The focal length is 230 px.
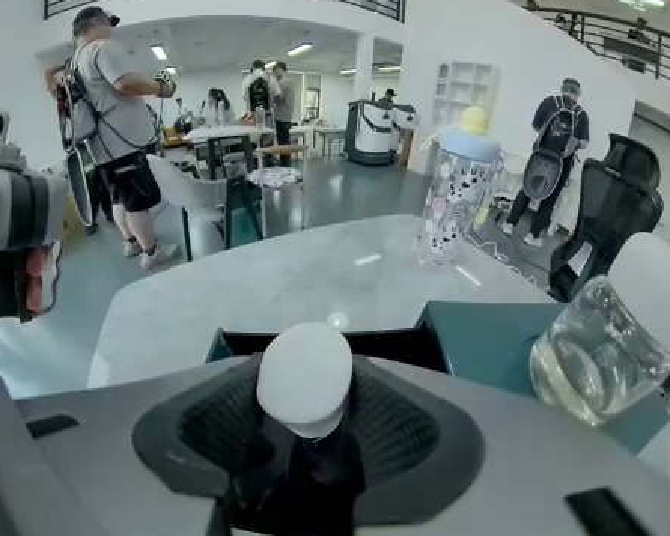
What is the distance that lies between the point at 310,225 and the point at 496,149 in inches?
74.69

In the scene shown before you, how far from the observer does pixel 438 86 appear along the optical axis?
10.070ft

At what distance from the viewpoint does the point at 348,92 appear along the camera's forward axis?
15.456 ft

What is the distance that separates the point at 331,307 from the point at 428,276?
0.173 meters

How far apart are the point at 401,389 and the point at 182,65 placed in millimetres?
6669

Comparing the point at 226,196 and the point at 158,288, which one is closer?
the point at 158,288

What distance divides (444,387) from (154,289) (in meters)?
0.370

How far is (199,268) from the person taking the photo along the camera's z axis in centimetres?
32.9

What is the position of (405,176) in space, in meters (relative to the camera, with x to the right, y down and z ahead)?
(1.210, -1.497, 3.569)

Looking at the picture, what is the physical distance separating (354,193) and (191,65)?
516.1cm

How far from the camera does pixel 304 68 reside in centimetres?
423.2

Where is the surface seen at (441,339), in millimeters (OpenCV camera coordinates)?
(73, 49, 148)

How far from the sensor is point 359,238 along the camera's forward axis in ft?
1.436

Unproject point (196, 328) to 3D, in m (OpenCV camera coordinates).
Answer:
(-0.167, 0.079, 0.246)

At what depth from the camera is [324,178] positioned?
3.136m

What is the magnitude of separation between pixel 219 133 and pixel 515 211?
307.3cm

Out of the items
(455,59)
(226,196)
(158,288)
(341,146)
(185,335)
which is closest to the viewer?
(185,335)

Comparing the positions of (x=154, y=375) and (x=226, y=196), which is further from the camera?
(x=226, y=196)

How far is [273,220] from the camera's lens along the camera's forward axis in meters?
2.063

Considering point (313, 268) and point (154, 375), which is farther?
point (313, 268)

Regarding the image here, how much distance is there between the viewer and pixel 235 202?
106.8 cm

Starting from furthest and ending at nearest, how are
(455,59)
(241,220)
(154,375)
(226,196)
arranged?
(455,59), (241,220), (226,196), (154,375)

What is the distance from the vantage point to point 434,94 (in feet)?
10.295
